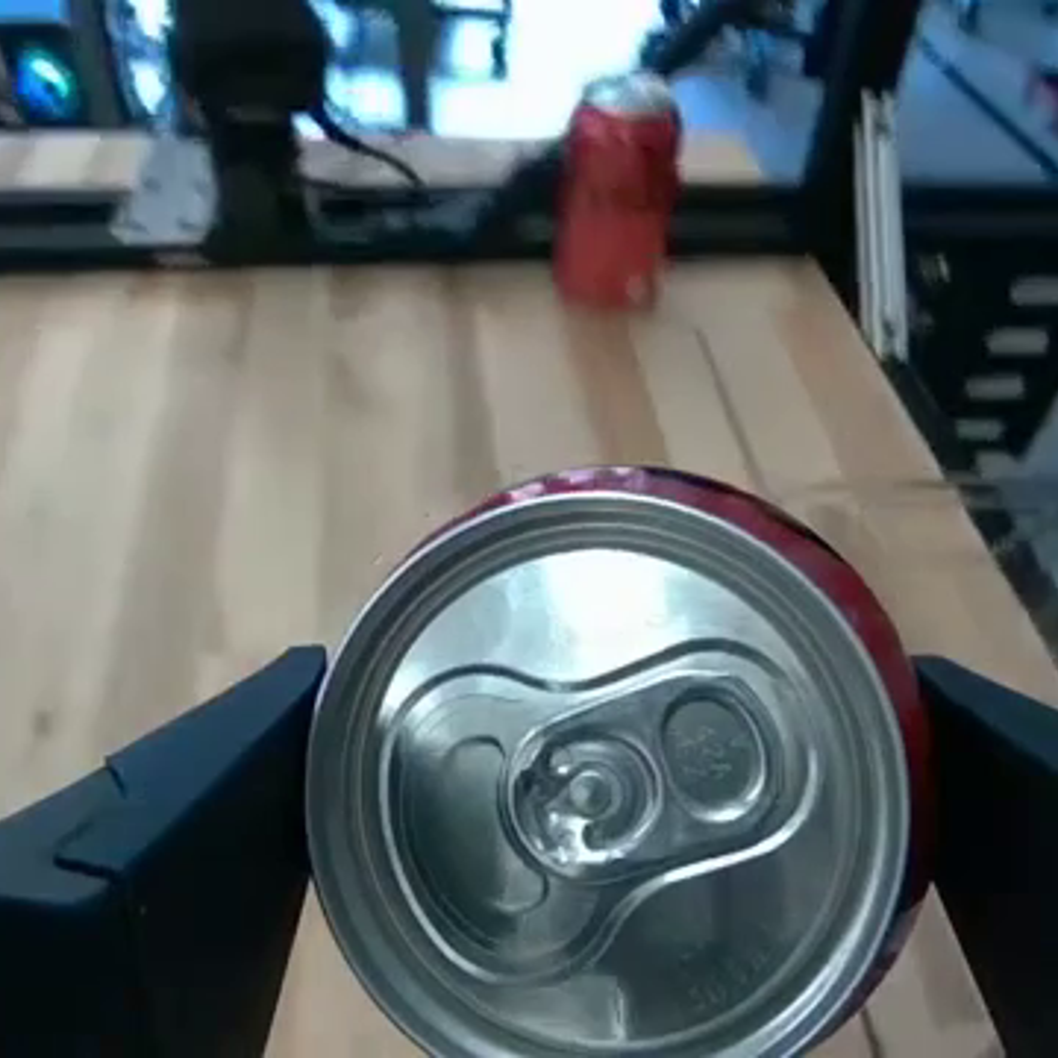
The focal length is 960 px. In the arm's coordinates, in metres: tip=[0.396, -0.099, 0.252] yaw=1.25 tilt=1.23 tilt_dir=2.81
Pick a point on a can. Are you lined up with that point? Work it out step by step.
Can: pixel (618, 739)
Spot straight below the gripper: (620, 705)
Error right in the image: about -0.003 m
Error up in the image: about -0.018 m
Image right, in the arm's axes = (cos(yaw), sin(yaw)) = (cos(1.25), sin(1.25)) = (0.315, 0.949)
Image up, in the arm's axes = (-sin(yaw), cos(yaw)) = (-0.949, 0.315)
Move = error right * image right + error up * image up = -0.003 * (0.315, 0.949) + (-0.018) * (-0.949, 0.315) = (0.016, -0.009) m
Target = tip + move = (0.396, -0.099) + (0.016, -0.009) = (0.412, -0.108) m
Length of the move = sqrt(0.016^2 + (-0.009)^2) = 0.018 m
Lined up (within 0.02 m)? 0.018 < 0.02, so yes
